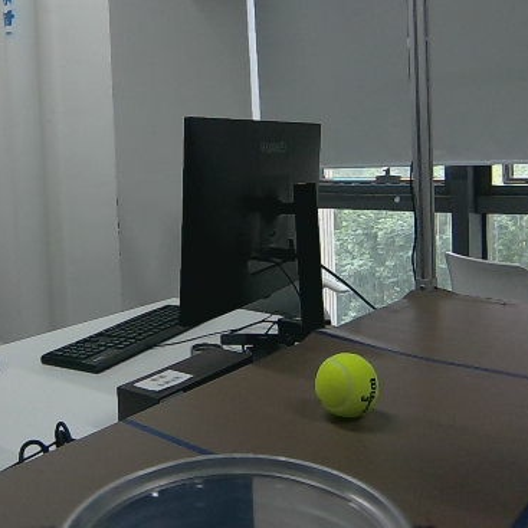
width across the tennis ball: 6.5 cm
